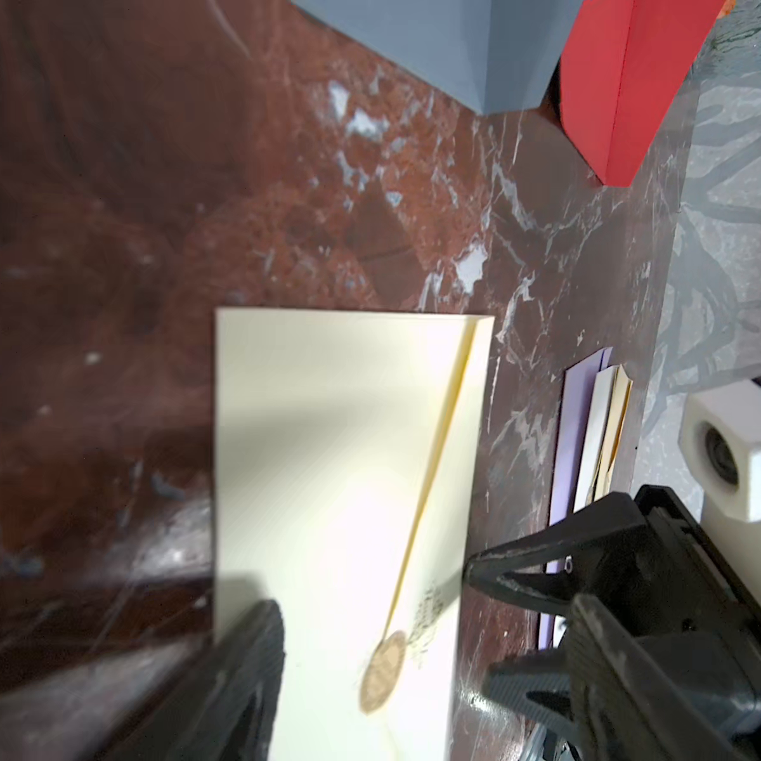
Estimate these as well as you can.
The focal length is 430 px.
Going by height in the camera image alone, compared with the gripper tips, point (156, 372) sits higher.
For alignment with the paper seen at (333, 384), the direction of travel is left.
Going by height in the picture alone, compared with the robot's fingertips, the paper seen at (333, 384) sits higher.
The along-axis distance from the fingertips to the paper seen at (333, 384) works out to 3.1 centimeters.
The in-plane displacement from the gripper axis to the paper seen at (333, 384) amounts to 2.3 centimeters left and 3.9 centimeters up.
